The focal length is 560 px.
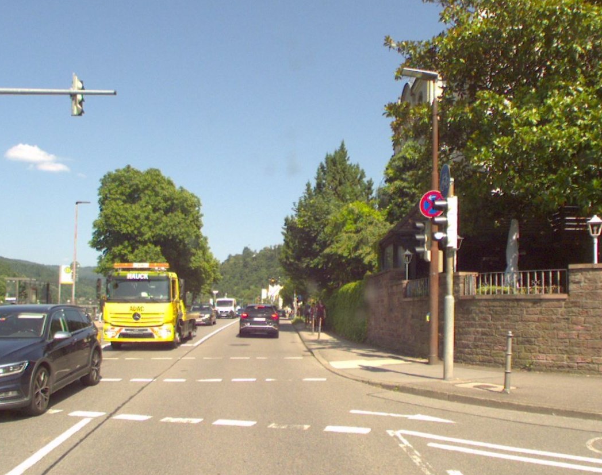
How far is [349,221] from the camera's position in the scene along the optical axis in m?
27.6

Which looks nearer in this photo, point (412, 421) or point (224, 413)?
point (412, 421)

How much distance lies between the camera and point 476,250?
20293 millimetres

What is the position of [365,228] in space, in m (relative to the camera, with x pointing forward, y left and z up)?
(25.52, -2.76, 0.35)

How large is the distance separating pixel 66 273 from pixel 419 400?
28180 millimetres

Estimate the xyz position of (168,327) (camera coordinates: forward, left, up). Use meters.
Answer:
(17.62, 4.36, -2.89)

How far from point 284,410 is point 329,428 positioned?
1.21 m

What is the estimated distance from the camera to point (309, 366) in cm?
1294

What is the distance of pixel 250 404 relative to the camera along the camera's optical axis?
7.85 m

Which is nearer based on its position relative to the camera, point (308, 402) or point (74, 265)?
point (308, 402)

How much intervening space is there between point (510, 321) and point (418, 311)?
2980 mm

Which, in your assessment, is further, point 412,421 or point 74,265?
point 74,265

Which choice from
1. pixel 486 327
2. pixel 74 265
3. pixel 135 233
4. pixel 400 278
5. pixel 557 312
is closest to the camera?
pixel 557 312

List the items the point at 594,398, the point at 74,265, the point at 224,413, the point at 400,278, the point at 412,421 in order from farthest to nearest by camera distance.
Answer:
the point at 74,265, the point at 400,278, the point at 594,398, the point at 224,413, the point at 412,421

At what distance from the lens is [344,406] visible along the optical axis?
25.2ft

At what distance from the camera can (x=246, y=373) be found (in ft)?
37.7

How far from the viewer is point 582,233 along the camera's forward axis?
57.1 feet

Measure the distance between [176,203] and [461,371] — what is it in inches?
2156

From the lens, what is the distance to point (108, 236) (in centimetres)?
6142

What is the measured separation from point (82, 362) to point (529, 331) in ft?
27.4

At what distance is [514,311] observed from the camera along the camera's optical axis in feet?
37.2

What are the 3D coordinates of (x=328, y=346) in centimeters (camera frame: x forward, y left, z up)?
(1860, -84, -363)

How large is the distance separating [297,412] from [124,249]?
55644mm
